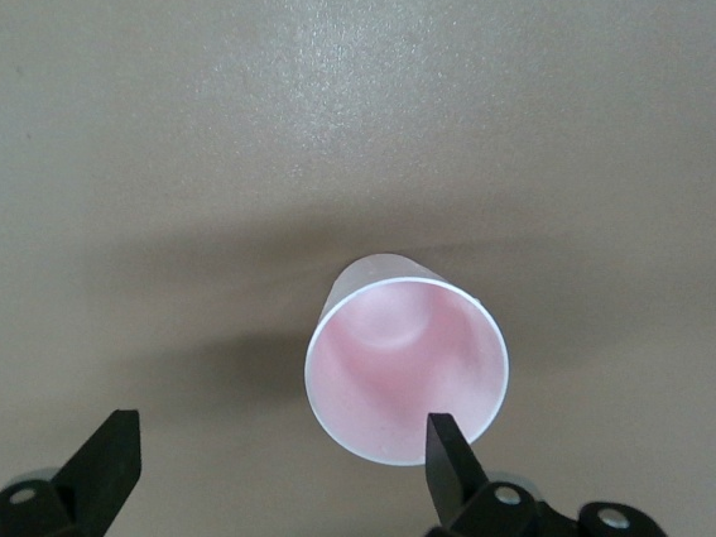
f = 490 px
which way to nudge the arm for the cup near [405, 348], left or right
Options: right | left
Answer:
right
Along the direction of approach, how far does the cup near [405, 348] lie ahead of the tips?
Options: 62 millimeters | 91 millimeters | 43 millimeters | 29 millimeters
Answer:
91 millimeters
